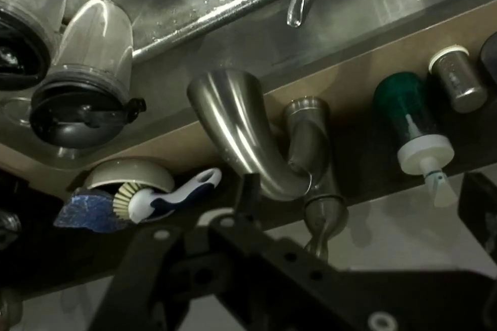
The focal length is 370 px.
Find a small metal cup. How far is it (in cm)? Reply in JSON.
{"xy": [457, 79], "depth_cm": 40.2}
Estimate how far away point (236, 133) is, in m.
0.24
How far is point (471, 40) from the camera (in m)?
0.42
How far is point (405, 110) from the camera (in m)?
0.43
